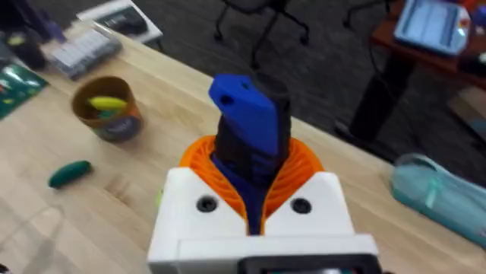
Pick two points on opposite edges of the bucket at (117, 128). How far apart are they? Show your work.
Real size ≈ 16.7 cm
Edges: (92, 80), (120, 141)
Size in the image = sqrt((120 - 92)^2 + (141 - 80)^2) = 67 px
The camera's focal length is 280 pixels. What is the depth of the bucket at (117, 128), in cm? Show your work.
Distance from the camera = focal length * real size / size in the image = 280 * 16.7 / 67 = 69.8 cm
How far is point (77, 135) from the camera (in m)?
0.710
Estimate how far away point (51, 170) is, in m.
0.653
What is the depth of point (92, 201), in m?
0.610
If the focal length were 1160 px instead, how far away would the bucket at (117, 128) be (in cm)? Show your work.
Distance from the camera = focal length * real size / size in the image = 1160 * 16.7 / 67 = 289.1 cm
